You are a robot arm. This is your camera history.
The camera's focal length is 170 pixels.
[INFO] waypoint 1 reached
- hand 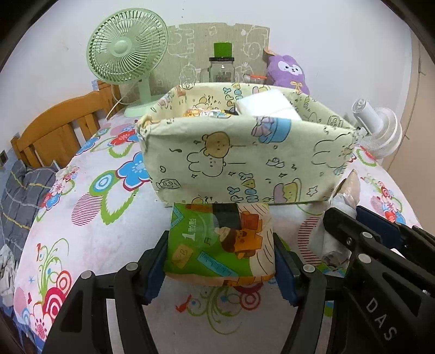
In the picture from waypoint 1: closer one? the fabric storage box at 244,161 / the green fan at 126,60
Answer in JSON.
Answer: {"value": "fabric storage box"}
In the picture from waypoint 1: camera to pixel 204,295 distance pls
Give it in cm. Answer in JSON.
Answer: {"value_cm": 11.5}
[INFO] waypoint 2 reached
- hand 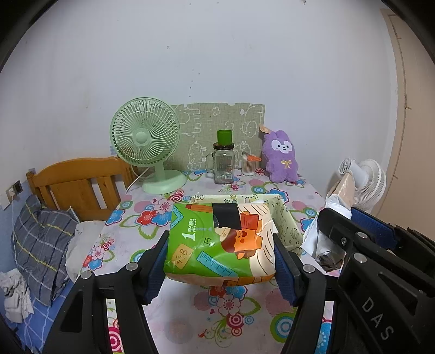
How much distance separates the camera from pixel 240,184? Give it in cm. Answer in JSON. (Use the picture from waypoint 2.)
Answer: {"value_cm": 60.1}
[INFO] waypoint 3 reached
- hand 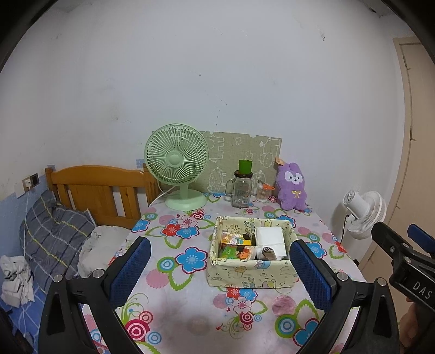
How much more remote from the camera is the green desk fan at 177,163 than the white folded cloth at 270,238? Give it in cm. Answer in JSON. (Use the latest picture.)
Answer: {"value_cm": 14.1}
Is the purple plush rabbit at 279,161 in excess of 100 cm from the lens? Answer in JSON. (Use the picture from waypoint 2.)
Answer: {"value": false}
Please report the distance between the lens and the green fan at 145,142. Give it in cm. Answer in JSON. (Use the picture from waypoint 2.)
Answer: {"value_cm": 41.8}
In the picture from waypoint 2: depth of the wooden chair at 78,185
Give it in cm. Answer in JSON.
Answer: {"value_cm": 65.6}
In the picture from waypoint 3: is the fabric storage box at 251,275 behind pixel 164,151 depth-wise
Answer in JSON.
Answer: {"value": false}
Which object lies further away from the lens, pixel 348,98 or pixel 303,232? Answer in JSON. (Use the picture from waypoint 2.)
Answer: {"value": "pixel 348,98"}
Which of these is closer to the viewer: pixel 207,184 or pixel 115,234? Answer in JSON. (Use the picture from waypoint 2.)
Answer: {"value": "pixel 115,234"}
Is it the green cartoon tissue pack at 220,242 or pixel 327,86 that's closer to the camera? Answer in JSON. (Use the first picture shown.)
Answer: {"value": "green cartoon tissue pack at 220,242"}
